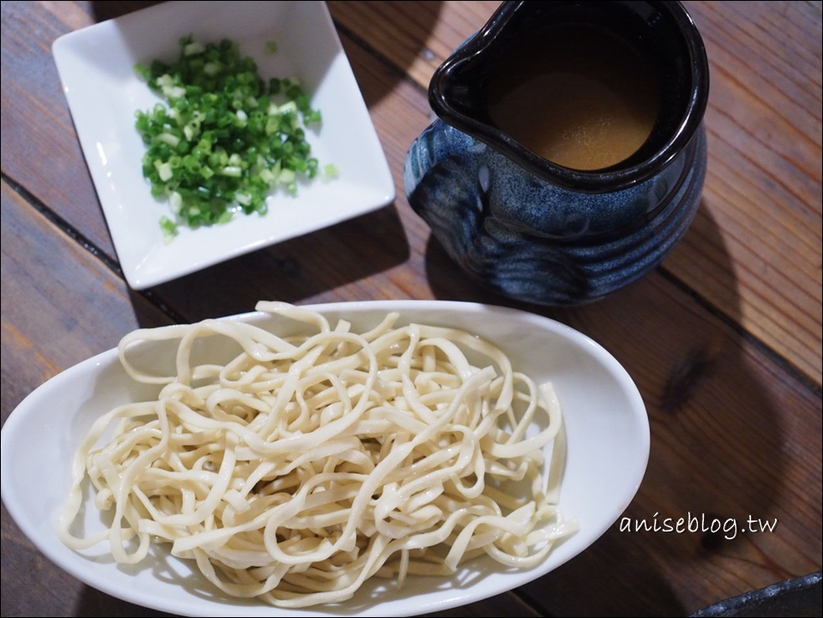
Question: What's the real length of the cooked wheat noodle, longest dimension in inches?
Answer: 6.0

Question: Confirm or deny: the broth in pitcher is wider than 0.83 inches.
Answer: Yes.

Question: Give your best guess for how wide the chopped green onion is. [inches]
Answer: 2.3

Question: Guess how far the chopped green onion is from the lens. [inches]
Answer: 15.1

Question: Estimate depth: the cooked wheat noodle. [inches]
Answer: 13.8

